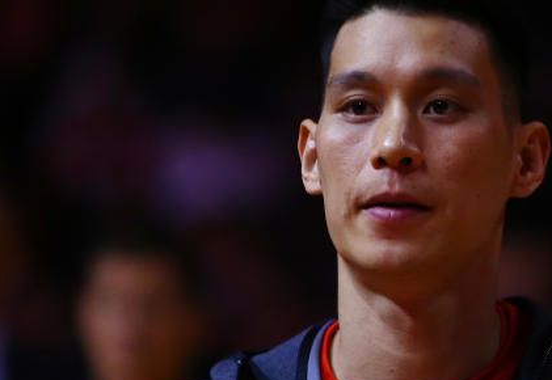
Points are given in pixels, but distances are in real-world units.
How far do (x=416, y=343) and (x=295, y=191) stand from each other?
35.9 ft

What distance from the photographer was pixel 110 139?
15.6 metres

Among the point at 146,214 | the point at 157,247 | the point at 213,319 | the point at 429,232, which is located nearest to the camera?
the point at 429,232

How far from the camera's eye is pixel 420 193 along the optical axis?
410 centimetres

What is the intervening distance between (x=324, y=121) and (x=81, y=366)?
3.76m

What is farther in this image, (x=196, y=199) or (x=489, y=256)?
(x=196, y=199)

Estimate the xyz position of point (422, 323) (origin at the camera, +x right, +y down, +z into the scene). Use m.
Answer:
(0.18, 0.17, 4.26)

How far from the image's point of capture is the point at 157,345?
7539 millimetres

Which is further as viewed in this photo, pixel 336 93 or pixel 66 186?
pixel 66 186

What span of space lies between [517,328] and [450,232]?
0.38 m

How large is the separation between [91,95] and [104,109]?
0.12m

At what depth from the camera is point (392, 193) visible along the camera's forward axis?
409 cm

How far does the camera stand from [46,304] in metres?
13.9

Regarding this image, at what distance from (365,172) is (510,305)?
1.80ft

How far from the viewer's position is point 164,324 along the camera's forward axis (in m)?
7.65

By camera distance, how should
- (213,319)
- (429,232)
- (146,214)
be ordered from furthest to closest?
(213,319)
(146,214)
(429,232)

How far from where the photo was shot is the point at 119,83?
1603 cm

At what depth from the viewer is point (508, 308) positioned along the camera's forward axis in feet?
15.1

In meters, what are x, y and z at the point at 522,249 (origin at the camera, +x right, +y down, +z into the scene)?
(0.74, 0.18, 10.22)

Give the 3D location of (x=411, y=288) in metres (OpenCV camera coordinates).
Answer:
(0.17, 0.12, 4.21)

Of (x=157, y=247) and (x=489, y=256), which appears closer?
(x=489, y=256)

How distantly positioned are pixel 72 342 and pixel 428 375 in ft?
30.3

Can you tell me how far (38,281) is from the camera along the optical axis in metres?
14.1
